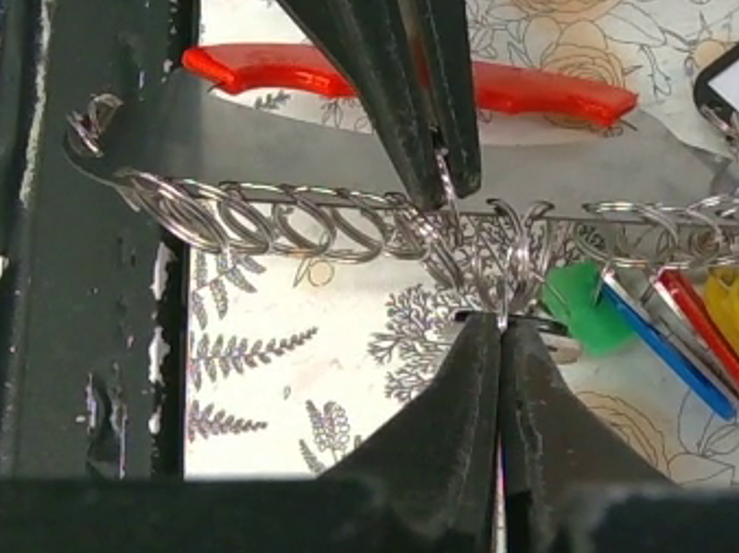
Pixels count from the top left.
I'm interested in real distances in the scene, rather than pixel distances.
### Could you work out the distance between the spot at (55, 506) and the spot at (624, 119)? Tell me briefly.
About 0.203 m, straight-line.

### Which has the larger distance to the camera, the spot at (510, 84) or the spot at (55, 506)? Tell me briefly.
The spot at (510, 84) is farther.

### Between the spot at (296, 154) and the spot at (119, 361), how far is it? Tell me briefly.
They're about 0.108 m apart.

